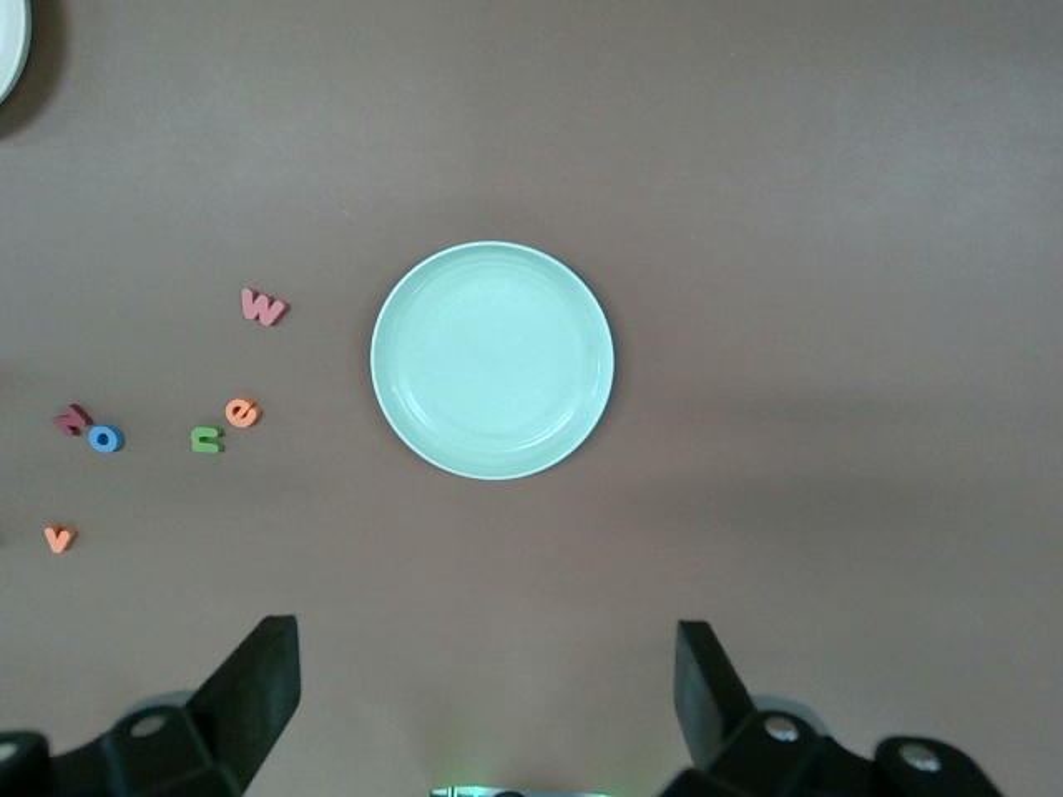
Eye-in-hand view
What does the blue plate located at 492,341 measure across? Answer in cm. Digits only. 19.9
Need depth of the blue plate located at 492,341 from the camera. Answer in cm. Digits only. 54.1
